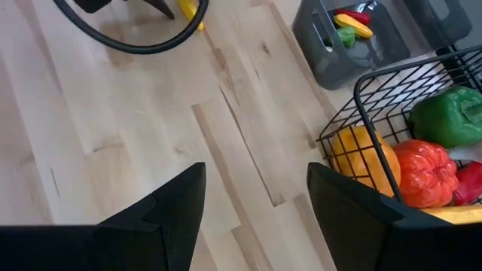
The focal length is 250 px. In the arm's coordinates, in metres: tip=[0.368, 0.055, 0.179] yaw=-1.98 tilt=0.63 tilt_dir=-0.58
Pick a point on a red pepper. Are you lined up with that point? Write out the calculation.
Red pepper: at (468, 192)
Going straight down, the gripper lands at: (229, 190)
Error right in the image ≈ 0.300 m
Error up in the image ≈ -0.003 m
Image right, in the arm's axes = (cos(yaw), sin(yaw)) = (cos(-1.98), sin(-1.98)) = (-0.398, -0.917)
Image up, in the arm's axes = (-sin(yaw), cos(yaw)) = (0.917, -0.398)
Move = error right × image right + error up × image up = 0.300 × (-0.398, -0.917) + (-0.003) × (0.917, -0.398) = (-0.122, -0.274) m
New position = tip + move = (0.368, 0.055) + (-0.122, -0.274) = (0.246, -0.219) m
Length of the move = √((-0.122)² + (-0.274)²) = 0.300 m
Lined up (within 0.02 m)? 0.300 ≥ 0.02, so no
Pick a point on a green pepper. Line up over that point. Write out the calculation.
Green pepper: at (446, 116)
Going straight down, the gripper lands at: (229, 190)
Error right in the image ≈ 0.252 m
Error up in the image ≈ 0.084 m
Image right, in the arm's axes = (cos(yaw), sin(yaw)) = (cos(-1.98), sin(-1.98)) = (-0.398, -0.917)
Image up, in the arm's axes = (-sin(yaw), cos(yaw)) = (0.917, -0.398)
Move = error right × image right + error up × image up = 0.252 × (-0.398, -0.917) + 0.084 × (0.917, -0.398) = (-0.023, -0.265) m
New position = tip + move = (0.368, 0.055) + (-0.023, -0.265) = (0.345, -0.210) m
Length of the move = √((-0.023)² + (-0.265)²) = 0.266 m
Lined up to begin with (within 0.02 m)? 0.266 ≥ 0.02, so no
